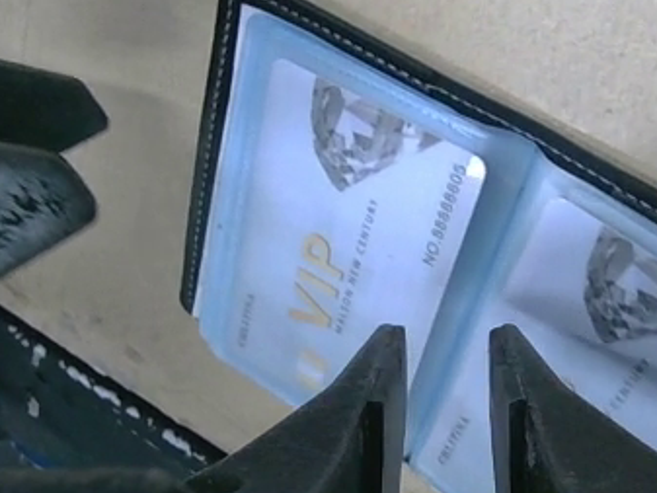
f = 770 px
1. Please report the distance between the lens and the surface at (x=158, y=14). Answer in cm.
Around 21 centimeters.
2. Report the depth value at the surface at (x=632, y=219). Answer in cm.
Around 14 centimeters.
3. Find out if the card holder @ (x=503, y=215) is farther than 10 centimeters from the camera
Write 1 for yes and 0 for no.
1
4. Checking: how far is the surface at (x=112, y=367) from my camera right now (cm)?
Around 29 centimeters.
